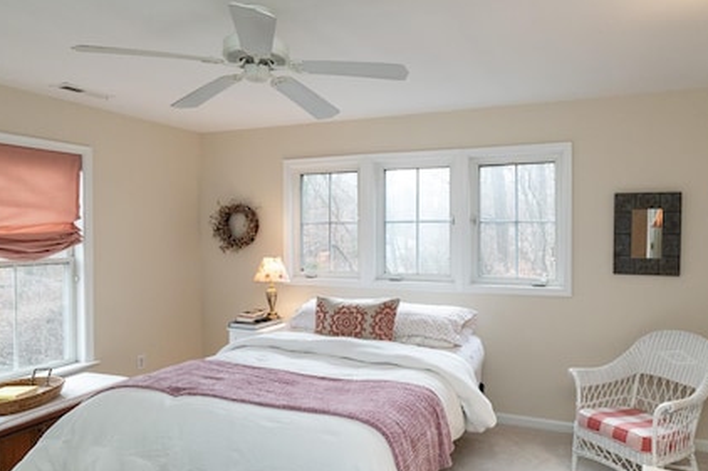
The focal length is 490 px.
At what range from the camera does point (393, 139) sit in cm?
409

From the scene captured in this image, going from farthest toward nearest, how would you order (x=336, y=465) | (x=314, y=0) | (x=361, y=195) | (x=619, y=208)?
(x=361, y=195)
(x=619, y=208)
(x=314, y=0)
(x=336, y=465)

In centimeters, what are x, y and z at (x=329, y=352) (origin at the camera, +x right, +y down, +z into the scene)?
(-14, 73, 306)

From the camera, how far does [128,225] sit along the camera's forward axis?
4.31 meters

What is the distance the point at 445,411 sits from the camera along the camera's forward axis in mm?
2456

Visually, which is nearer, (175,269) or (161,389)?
(161,389)

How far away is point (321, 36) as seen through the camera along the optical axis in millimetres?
2440

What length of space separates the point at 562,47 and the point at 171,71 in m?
2.25

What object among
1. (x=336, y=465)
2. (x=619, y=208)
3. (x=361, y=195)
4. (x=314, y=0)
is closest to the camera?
(x=336, y=465)

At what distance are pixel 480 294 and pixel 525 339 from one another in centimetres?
48

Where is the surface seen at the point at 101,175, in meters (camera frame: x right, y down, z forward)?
(-1.95, -0.47, 4.10)

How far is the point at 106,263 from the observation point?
415 centimetres

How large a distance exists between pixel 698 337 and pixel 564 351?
905 millimetres

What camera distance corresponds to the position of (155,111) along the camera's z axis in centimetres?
412

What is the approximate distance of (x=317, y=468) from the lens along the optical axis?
1768 millimetres

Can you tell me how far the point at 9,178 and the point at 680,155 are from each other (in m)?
4.52

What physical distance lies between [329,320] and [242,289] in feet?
5.00

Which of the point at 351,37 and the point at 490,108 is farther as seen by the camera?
the point at 490,108

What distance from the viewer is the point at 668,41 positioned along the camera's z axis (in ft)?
7.61

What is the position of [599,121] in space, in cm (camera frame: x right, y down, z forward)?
(177, -82, 333)

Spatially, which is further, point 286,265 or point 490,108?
point 286,265

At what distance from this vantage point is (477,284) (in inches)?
149

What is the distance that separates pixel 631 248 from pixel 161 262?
3.90m
